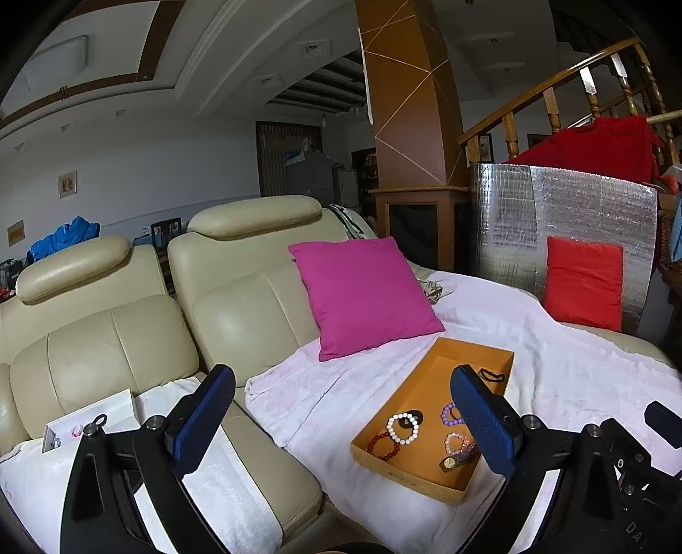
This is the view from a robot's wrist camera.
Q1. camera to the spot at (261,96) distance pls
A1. 3053 millimetres

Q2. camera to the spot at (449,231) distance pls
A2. 1086 millimetres

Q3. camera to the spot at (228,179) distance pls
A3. 3765 millimetres

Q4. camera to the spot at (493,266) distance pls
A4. 1171 millimetres

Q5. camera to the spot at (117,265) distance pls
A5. 636 millimetres

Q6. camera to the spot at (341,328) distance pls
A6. 689 millimetres

